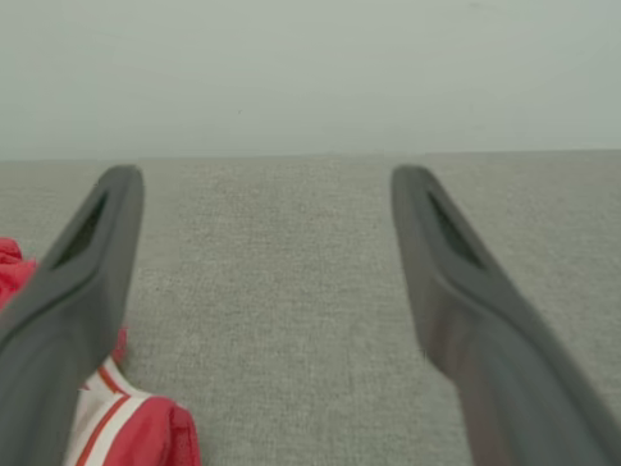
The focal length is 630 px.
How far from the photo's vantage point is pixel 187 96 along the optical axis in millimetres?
629

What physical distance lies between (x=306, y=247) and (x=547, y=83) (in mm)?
384

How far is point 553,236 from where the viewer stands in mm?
373

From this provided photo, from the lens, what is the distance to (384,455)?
252mm

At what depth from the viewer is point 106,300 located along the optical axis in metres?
0.09

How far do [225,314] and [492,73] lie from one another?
1.387 ft

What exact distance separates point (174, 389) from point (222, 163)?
0.770ft

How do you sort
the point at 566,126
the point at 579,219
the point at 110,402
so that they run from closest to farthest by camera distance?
the point at 110,402 → the point at 579,219 → the point at 566,126

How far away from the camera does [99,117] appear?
643mm

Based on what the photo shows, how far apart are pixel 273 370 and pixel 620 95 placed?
1.671 ft

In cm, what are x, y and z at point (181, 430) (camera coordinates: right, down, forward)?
(-4.7, 7.1, 23.4)

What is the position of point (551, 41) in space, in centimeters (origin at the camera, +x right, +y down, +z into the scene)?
(23.1, -18.4, 59.7)

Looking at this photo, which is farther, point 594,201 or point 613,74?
point 613,74

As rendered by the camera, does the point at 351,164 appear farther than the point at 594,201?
Yes

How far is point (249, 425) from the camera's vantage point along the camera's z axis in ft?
0.86

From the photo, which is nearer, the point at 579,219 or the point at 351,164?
the point at 579,219

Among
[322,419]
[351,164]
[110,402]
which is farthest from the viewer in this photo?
[351,164]

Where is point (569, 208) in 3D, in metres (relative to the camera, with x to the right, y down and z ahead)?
(0.160, -0.017, 0.402)

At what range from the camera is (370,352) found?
293mm

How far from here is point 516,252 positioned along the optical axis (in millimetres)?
359

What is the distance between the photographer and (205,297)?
32.3 centimetres

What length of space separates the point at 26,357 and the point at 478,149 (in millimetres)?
630

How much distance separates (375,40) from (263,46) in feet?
0.36
